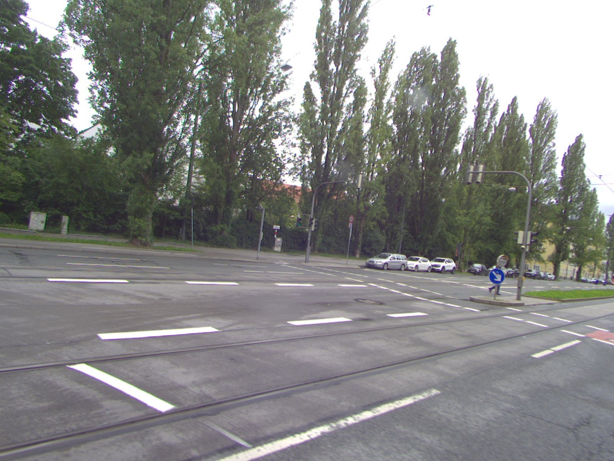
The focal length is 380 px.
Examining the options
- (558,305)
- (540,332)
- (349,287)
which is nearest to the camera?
(540,332)

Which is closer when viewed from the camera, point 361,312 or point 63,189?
point 361,312

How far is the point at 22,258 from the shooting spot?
11245mm

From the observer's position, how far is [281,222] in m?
37.1

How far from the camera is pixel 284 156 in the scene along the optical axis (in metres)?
38.0

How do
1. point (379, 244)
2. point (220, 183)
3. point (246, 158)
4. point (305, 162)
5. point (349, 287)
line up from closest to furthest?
1. point (349, 287)
2. point (220, 183)
3. point (246, 158)
4. point (305, 162)
5. point (379, 244)

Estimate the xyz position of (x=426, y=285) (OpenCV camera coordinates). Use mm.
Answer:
(5964, 2618, 18629)

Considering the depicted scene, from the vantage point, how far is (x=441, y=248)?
53848 mm

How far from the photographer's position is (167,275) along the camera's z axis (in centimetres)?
1083

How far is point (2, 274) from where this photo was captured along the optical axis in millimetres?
8142

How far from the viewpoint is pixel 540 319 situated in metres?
10.7

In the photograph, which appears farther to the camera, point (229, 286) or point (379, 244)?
point (379, 244)

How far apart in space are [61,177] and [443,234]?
46.3 meters

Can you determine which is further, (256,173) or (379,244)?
(379,244)

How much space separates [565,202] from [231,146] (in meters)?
73.7

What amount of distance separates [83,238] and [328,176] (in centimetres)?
2172

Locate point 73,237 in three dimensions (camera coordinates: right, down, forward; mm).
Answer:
(-12123, 380, 20134)

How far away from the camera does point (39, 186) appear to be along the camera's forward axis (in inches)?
970

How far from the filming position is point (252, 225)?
114ft

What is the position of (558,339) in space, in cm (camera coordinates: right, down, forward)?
(554, 230, 808)

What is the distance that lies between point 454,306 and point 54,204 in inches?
984

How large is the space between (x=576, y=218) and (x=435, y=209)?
44883 mm

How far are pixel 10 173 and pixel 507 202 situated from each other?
7321 centimetres
